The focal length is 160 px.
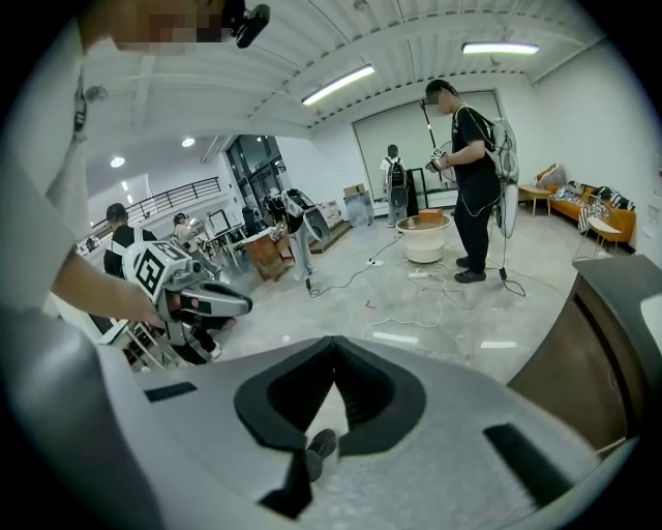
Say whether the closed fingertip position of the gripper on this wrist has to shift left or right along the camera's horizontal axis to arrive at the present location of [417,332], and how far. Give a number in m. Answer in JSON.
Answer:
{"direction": "right", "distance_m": 0.614}

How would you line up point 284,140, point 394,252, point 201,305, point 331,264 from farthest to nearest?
point 284,140
point 331,264
point 394,252
point 201,305

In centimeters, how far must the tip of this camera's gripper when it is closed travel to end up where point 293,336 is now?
139.2

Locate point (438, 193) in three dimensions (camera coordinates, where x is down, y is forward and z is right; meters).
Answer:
(-1.558, 3.076, 2.506)

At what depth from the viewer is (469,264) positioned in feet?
3.99

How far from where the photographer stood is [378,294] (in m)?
1.47

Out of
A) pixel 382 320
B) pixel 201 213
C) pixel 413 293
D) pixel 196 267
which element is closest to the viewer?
pixel 196 267

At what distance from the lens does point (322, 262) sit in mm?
2616

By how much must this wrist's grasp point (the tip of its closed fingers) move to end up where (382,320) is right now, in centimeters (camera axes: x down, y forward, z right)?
(43.1, 106.7, 42.0)

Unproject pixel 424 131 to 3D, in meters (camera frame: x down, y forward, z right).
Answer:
(-2.898, 2.642, 2.131)

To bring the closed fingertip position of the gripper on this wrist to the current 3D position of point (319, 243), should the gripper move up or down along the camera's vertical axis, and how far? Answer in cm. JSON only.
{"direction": "up", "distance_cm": 38.4}

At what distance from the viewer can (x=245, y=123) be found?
2.14 meters

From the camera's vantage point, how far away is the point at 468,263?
1284 mm

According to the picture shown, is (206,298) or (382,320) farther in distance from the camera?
(382,320)

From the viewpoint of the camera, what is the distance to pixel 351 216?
12.728ft

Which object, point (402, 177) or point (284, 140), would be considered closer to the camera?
point (402, 177)

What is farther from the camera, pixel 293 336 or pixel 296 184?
pixel 296 184

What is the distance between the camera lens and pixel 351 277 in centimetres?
189.1

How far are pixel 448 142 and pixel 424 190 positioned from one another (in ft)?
3.82

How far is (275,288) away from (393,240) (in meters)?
2.03

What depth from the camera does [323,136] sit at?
11.919 ft

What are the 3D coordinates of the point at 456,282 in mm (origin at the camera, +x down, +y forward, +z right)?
(205, 1211, 1163)

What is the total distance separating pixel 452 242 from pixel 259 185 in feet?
23.03

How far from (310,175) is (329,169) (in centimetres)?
66.0

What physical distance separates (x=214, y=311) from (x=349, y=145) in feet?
14.91

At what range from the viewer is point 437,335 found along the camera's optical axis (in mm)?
873

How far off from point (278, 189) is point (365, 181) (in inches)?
137.80
